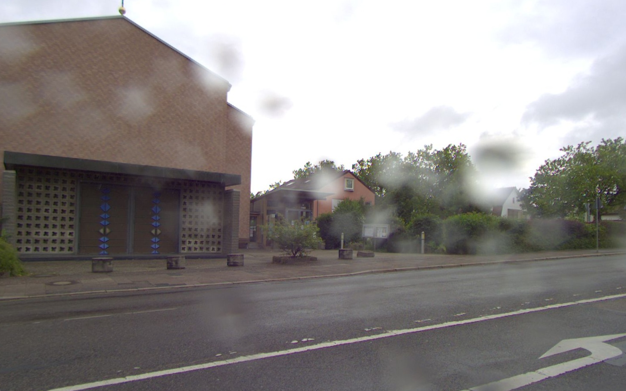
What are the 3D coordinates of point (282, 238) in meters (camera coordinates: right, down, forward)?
(-1.23, 1.68, 17.19)

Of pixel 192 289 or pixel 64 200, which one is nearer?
pixel 192 289

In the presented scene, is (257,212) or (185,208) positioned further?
(257,212)

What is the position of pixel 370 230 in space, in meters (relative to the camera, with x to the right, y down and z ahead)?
(3.69, 2.19, 27.56)

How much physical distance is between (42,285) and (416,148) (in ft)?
208

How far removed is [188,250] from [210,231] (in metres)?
1.47

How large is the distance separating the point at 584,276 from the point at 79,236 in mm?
18292

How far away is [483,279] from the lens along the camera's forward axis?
11237 millimetres

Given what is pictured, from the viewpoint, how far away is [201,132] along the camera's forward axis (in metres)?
24.8

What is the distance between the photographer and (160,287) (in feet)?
33.1

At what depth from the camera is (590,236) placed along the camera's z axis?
96.4 ft

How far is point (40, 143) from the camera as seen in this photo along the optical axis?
20.0m

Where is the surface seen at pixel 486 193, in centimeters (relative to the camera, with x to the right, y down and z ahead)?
(1948, -18, 4871)

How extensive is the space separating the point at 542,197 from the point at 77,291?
54.9 metres

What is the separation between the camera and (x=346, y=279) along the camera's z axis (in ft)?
37.7

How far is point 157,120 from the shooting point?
2329 cm

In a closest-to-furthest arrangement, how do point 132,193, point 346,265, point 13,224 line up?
point 346,265, point 13,224, point 132,193

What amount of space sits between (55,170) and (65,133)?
4219 mm

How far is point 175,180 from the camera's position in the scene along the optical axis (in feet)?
66.2

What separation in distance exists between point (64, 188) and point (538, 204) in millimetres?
57282

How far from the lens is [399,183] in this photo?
5113cm

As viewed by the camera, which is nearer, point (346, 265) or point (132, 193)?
point (346, 265)

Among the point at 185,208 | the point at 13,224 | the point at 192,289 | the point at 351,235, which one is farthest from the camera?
the point at 351,235
